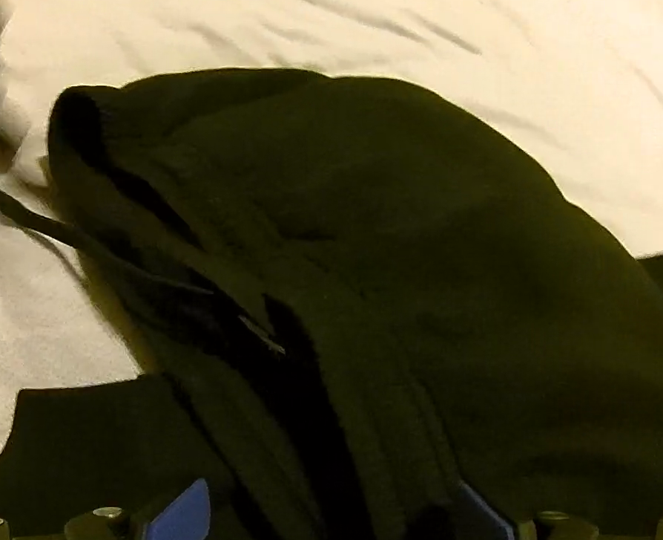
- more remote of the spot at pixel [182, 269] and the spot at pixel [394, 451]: spot at pixel [182, 269]
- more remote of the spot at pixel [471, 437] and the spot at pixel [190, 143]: spot at pixel [190, 143]
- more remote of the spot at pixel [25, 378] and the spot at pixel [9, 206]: spot at pixel [9, 206]
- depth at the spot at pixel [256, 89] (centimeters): 28
